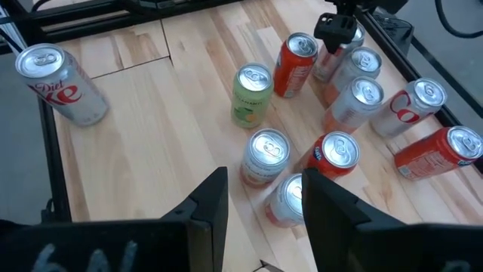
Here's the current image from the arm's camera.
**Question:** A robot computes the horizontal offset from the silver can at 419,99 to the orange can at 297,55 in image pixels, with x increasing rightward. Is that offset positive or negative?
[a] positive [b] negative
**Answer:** [b]

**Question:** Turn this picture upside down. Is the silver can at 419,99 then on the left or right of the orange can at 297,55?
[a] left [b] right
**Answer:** [a]

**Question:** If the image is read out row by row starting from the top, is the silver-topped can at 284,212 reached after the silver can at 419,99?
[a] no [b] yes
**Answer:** [b]

